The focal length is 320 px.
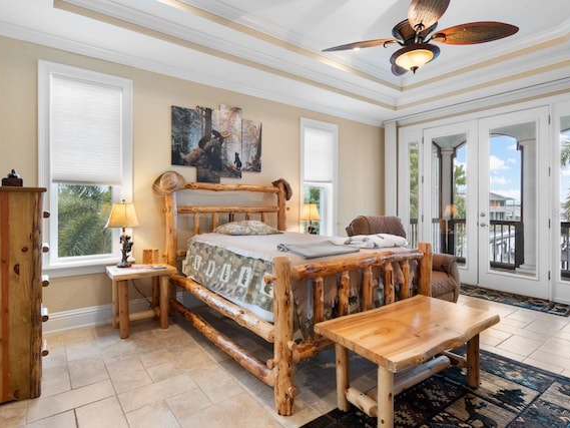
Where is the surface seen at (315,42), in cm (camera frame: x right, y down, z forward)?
(34, -193, 360)

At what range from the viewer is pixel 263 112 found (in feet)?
14.3

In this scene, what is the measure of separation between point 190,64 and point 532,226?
4826 millimetres

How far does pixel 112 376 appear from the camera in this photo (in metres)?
2.24

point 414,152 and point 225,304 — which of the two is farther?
point 414,152

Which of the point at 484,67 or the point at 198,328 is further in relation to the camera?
the point at 484,67

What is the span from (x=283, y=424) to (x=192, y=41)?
10.8 feet

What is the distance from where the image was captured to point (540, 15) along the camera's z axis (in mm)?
3133

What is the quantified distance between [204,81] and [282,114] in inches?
47.5

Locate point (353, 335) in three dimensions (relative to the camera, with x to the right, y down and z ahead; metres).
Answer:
(0.37, 0.66, 1.74)

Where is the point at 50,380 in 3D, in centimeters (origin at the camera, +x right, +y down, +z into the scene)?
(-162, 115, 218)

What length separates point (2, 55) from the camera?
272cm

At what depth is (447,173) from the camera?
5208mm

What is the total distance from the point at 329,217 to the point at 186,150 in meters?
2.51

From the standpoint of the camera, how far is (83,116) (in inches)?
121

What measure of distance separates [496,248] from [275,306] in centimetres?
425

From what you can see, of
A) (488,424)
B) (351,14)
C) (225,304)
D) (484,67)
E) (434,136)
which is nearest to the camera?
(488,424)

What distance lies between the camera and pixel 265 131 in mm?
4383

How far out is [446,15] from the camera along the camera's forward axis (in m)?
3.14

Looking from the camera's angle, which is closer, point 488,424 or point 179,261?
point 488,424

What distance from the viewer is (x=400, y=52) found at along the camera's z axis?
2.48 m

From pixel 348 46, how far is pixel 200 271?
92.0 inches

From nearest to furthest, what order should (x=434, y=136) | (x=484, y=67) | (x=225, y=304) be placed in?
(x=225, y=304), (x=484, y=67), (x=434, y=136)
